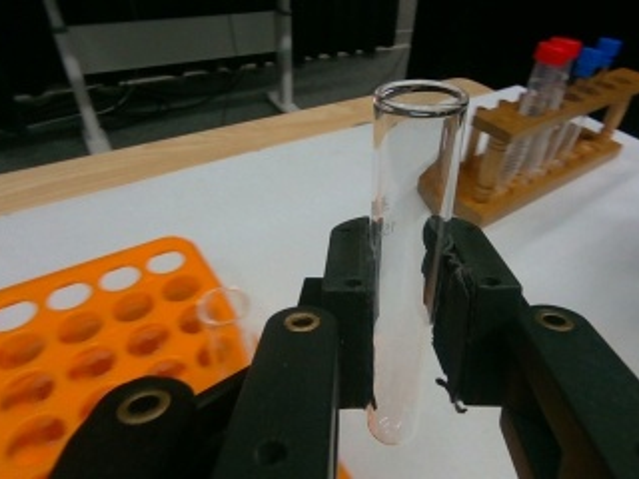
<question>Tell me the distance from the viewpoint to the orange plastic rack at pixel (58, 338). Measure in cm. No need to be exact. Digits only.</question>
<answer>20</answer>
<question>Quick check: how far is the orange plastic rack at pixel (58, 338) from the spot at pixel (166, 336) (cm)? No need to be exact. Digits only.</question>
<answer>4</answer>
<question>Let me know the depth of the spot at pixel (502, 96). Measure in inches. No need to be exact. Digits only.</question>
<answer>22</answer>
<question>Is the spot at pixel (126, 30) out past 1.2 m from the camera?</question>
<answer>yes</answer>
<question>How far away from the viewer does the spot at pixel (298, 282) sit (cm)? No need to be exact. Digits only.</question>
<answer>29</answer>
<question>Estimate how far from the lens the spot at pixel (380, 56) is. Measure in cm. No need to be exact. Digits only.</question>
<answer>255</answer>
